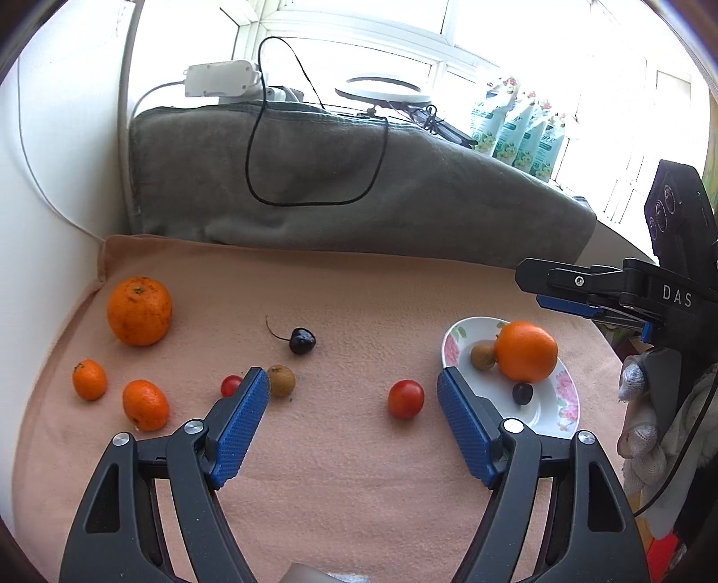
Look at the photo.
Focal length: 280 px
What distance separates pixel [498, 215] from the camera in cm? Digits only.
37.5
From this vantage point, how far off is the brown longan at [483, 355] in cm? Digits only.
25.6
Does the camera see the grey blanket-covered ridge at [340, 192] from a shorter distance than the flowered white plate at [566, 406]?
no
Please compute the straight-line distance between the red cherry tomato at [406, 398] and the flowered white plate at [566, 406]. Report lengths in cm. Digits only.
19.0
Check whether the distance from the camera to the stemmed dark cherry at [301, 340] exceeds 50 cm.
no
Estimate how far from the lens the red cherry tomato at [406, 398] is. Report lengths in cm. Digits only.
20.9
what is distance of pixel [169, 178] to the camera
Report lengths in cm. Digits only.
27.6
Find the distance between pixel [167, 150] and the camera. Report lengths in cm. Digits only.
25.2
